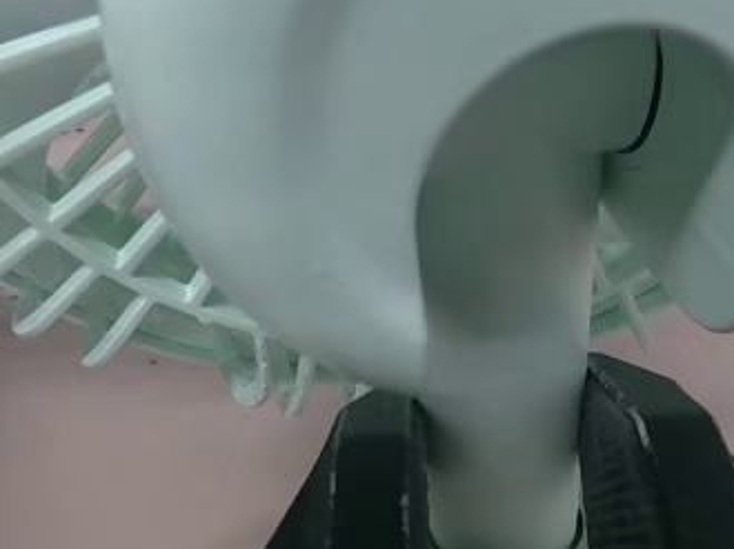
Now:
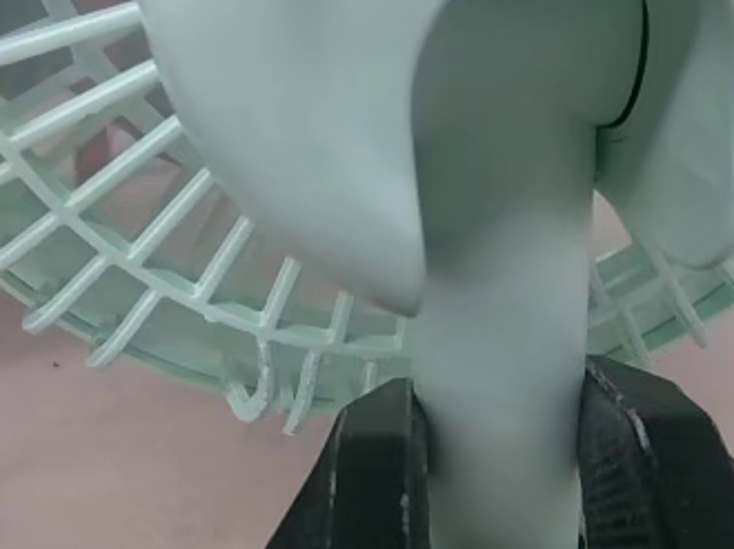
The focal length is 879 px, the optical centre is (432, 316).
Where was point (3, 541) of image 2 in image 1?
[98, 544]
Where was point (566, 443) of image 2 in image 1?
moved
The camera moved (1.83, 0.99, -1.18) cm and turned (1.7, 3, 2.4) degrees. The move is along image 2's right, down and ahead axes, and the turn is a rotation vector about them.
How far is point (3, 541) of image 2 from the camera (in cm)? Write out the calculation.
In image 1: (98, 544)
Lens distortion: small
Without the rotation = (98, 544) rotated by (-1.7, -3, -2.4) degrees = (52, 593)
Parallax in y = 593 - 541 = 52 px
Pixels from centre = 593 - 316 = 277 px
Depth = (focal length * move down - pixels from centre * move ahead) / parallax = (879 * 0.99 - 277 * (-1.18)) / 52 = (870.21 - (-326.86)) / 52 = 1197.07 / 52 = 23.0 cm
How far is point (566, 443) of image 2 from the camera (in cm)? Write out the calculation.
In image 1: it moved, so can't triangulate
Estimated depth ≈ 9.0 cm
